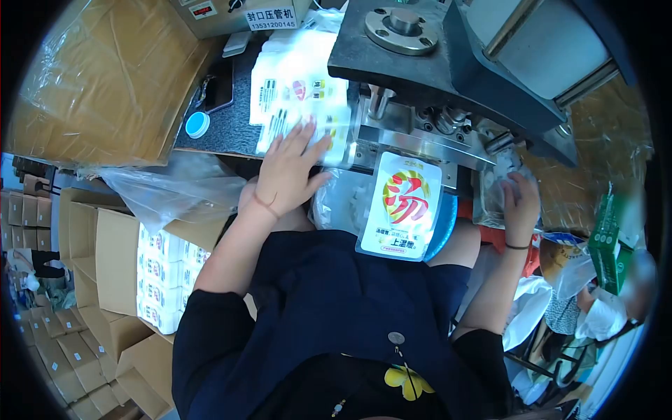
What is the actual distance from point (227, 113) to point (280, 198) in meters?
0.252

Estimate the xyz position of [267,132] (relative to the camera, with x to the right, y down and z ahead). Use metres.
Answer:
(-0.122, -0.152, 0.391)

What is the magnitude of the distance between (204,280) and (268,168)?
23.1cm

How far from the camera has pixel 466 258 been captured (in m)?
0.508

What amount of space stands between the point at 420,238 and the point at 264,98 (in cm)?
39.4

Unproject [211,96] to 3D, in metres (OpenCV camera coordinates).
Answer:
(-0.284, -0.273, 0.408)

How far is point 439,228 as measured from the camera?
530 mm

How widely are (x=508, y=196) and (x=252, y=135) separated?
51.6 centimetres

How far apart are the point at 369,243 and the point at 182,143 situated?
0.464 meters

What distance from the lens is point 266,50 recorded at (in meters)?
0.359

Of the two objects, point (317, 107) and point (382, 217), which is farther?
point (317, 107)

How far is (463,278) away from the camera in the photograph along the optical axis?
0.502 meters

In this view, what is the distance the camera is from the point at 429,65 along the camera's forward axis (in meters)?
0.110

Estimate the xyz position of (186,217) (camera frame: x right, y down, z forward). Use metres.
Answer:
(-0.492, 0.024, 0.625)

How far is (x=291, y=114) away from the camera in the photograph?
15.33 inches

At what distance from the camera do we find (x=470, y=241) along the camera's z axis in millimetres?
520

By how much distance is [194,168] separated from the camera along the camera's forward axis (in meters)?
0.647

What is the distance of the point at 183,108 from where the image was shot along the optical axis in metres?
0.382

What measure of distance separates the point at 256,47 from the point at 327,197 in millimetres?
432
